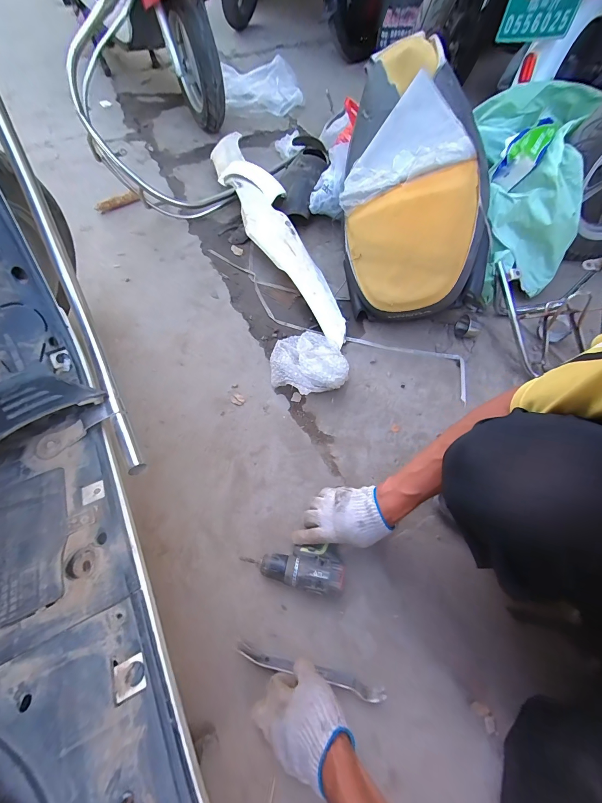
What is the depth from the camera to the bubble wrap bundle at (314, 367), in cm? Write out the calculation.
Edge pixels: (269, 363), (348, 364)
Real size parallel to the image plane ≈ 18.6 cm
Size in the image = √((348 - 269)² + (364 - 363)²) = 79 px
Focal length ≈ 310 px
Distance from the camera = focal length × real size / size in the image = 310 × 18.6 / 79 = 73.0 cm
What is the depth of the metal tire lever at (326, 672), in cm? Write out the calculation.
Edge pixels: (237, 649), (386, 697)
Real size parallel to the image plane ≈ 23.6 cm
Size in the image = √((386 - 237)² + (697 - 649)²) = 157 px
Distance from the camera = focal length × real size / size in the image = 310 × 23.6 / 157 = 46.6 cm
